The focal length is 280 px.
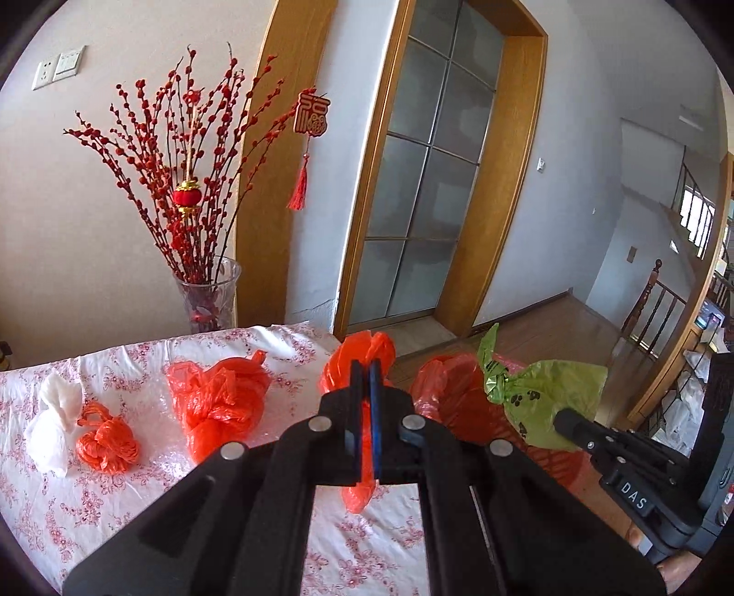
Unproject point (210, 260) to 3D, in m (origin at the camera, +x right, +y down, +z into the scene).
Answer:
(-0.270, -0.068, 0.438)

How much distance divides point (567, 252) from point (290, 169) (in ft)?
9.105

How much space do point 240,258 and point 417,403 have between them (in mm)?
617

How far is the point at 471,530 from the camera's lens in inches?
1.58

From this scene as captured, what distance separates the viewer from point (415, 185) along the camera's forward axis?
51.64 inches

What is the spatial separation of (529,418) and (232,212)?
2.434 ft

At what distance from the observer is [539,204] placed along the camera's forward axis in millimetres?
1535

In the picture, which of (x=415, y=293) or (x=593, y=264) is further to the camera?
(x=593, y=264)

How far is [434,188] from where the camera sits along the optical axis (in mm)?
1377

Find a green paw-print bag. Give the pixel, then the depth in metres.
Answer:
[546, 404], 0.171 metres

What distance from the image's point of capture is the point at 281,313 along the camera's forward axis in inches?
34.84

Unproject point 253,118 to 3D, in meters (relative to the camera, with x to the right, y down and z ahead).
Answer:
(-0.167, -0.270, 0.333)

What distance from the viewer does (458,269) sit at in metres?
1.692

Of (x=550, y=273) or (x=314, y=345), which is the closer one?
(x=314, y=345)

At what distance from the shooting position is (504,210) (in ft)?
4.478

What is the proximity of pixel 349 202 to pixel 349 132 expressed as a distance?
221 millimetres

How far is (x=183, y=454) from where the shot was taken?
0.674 feet

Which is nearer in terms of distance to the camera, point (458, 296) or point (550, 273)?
point (458, 296)

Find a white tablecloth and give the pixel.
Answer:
[115, 500]
